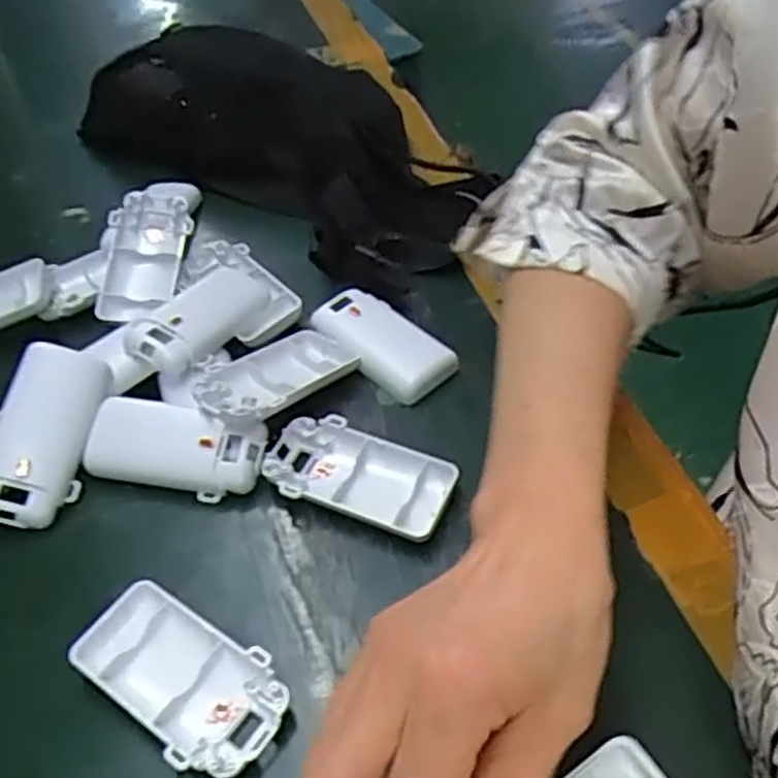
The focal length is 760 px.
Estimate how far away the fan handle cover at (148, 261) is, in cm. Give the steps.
Opposite edges: (163, 183), (119, 323)
Actual span ~ 9.5 cm
Span in pixels = sqrt((163 - 119)**2 + (323 - 183)**2) = 147 px
Depth = focal length * actual span / span in pixels = 760 * 9.5 / 147 = 49.1 cm
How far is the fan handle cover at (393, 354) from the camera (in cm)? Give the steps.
Opposite edges: (331, 299), (438, 386)
Actual span ~ 8.1 cm
Span in pixels = sqrt((438 - 331)**2 + (386 - 299)**2) = 138 px
Depth = focal length * actual span / span in pixels = 760 * 8.1 / 138 = 44.6 cm
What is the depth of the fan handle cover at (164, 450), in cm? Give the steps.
Opposite edges: (89, 432), (260, 469)
Actual span ~ 9.1 cm
Span in pixels = sqrt((260 - 89)**2 + (469 - 432)**2) = 175 px
Depth = focal length * actual span / span in pixels = 760 * 9.1 / 175 = 39.5 cm
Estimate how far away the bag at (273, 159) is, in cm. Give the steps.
Opposite edges: (97, 70), (454, 259)
Actual span ~ 29.9 cm
Span in pixels = sqrt((454 - 97)**2 + (259 - 70)**2) = 404 px
Depth = focal length * actual span / span in pixels = 760 * 29.9 / 404 = 56.2 cm
